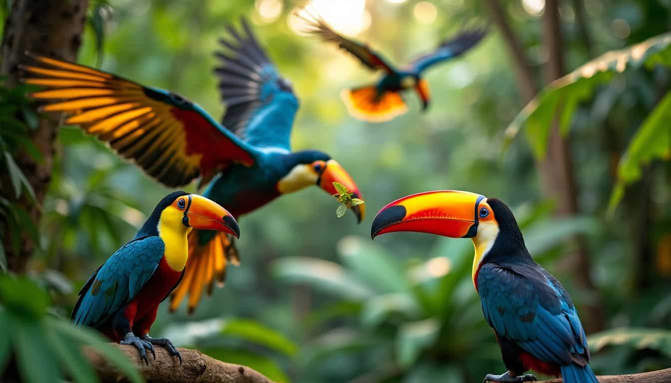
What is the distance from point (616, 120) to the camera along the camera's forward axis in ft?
27.4

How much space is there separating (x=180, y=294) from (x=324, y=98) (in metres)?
8.55

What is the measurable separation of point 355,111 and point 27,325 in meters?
4.73

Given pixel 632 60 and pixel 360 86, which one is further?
pixel 360 86

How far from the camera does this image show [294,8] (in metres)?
8.03

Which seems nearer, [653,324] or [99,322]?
[99,322]

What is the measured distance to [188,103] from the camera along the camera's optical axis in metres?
3.02

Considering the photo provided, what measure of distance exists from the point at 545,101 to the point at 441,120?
1253 cm

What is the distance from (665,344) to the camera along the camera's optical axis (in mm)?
3807

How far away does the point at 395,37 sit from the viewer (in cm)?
1533

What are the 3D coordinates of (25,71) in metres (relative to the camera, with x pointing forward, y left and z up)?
(3.20, 1.57, 0.61)

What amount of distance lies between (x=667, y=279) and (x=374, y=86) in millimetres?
4356

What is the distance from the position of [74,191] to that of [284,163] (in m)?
2.45

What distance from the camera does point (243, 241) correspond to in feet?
38.5

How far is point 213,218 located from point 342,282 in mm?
6932

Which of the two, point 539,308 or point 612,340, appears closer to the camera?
point 539,308

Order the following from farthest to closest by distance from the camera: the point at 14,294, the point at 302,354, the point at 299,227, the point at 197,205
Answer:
the point at 299,227
the point at 302,354
the point at 197,205
the point at 14,294

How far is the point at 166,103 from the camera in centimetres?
310

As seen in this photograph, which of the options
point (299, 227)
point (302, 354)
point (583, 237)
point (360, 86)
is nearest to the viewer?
point (360, 86)

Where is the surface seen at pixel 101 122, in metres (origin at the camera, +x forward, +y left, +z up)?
(3.08, 1.14, 0.34)

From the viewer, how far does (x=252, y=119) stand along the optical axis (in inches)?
165

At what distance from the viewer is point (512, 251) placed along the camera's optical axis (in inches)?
106

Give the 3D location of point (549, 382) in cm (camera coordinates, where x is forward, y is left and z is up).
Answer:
(254, -86, -77)
